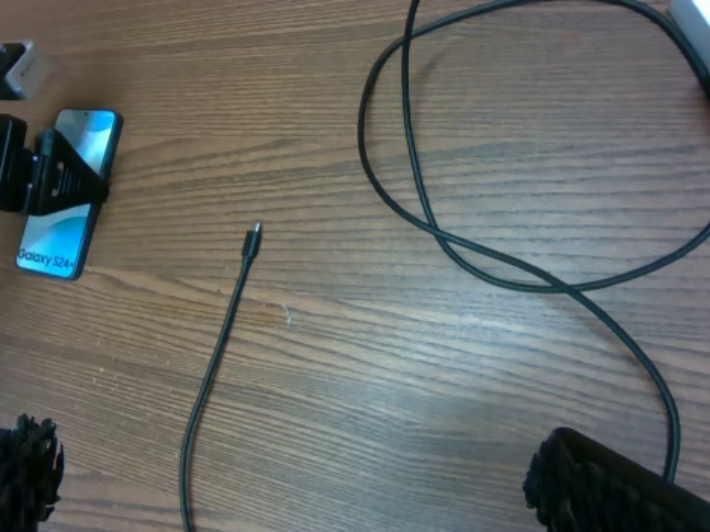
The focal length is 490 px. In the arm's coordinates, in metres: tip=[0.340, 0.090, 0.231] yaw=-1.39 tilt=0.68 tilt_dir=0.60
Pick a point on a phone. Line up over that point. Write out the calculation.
Phone: at (56, 240)
Spot straight below the gripper: (424, 390)
Error right in the image: about -0.315 m
Error up in the image: about 0.124 m
Image right, in the arm's axes = (cos(yaw), sin(yaw)) = (cos(-1.39), sin(-1.39)) = (0.180, -0.984)
Image up, in the arm's axes = (-sin(yaw), cos(yaw)) = (0.984, 0.180)
Move = error right * image right + error up * image up = -0.315 * (0.180, -0.984) + 0.124 * (0.984, 0.180) = (0.065, 0.332) m
Target = tip + move = (0.340, 0.090) + (0.065, 0.332) = (0.405, 0.422) m
Distance to move = sqrt(0.065^2 + 0.332^2) = 0.338 m
Lined up before moving (within 0.02 m)? 0.338 >= 0.02, so no
